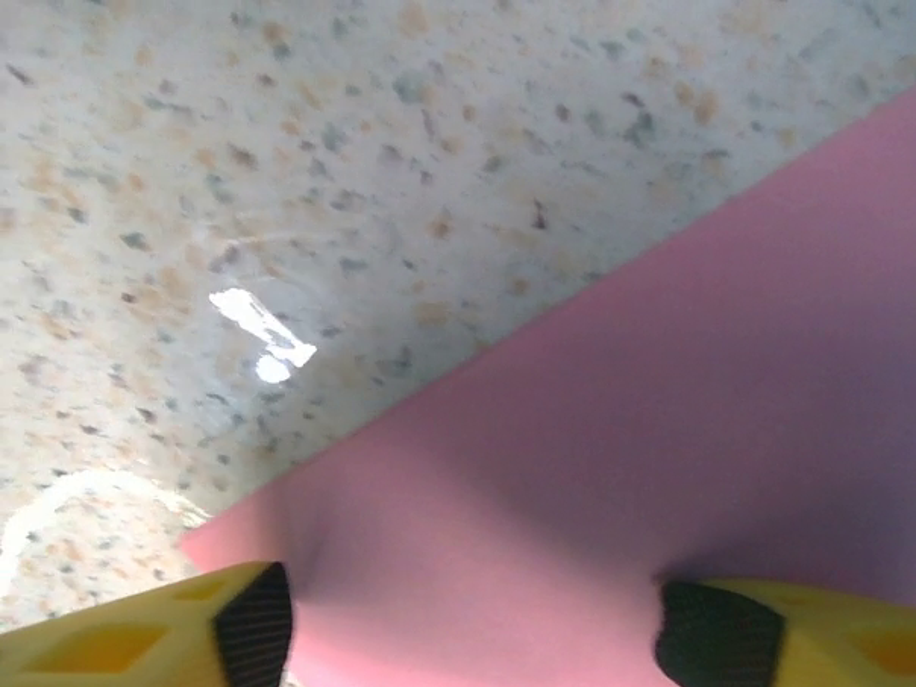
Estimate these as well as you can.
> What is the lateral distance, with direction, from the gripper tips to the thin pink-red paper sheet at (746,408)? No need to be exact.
3 cm right
